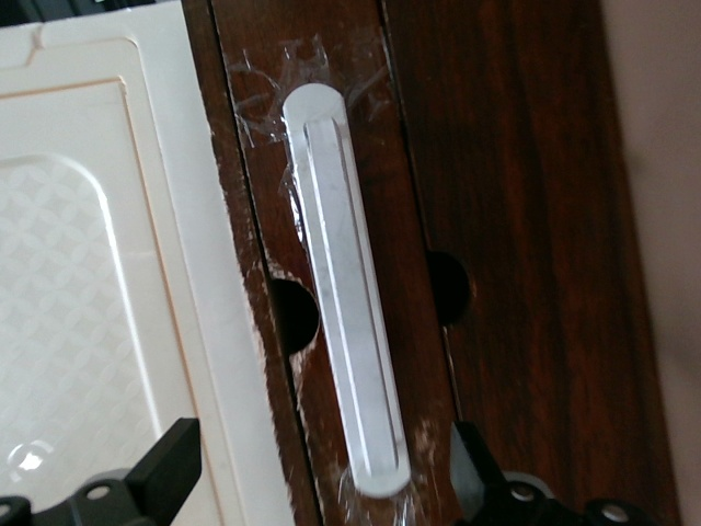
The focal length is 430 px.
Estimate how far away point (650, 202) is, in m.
0.218
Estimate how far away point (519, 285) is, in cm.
22.5
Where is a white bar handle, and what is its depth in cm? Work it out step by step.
Location: (345, 297)
Edges: (308, 85), (383, 496)
Apparent size = √((383 − 308)² + (496 − 85)²) = 418 px
Actual size ≈ 21.3 cm
Distance from the camera = focal length × actual size / apparent size = 430 × 21.3 / 418 = 21.9 cm
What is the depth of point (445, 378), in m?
0.224
